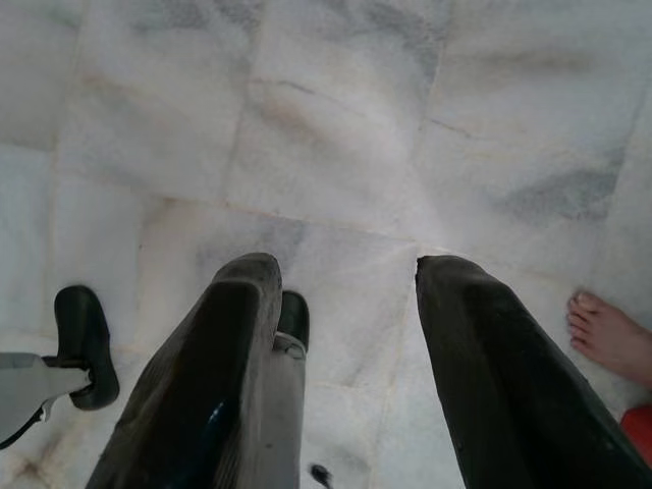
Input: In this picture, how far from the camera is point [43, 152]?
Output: 66.5 cm
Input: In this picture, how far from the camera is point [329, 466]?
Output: 68.4 cm
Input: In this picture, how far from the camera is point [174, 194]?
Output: 66.6 cm
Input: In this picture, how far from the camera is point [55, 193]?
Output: 66.7 cm
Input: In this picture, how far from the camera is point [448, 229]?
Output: 66.9 cm
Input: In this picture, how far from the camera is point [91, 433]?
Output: 68.4 cm
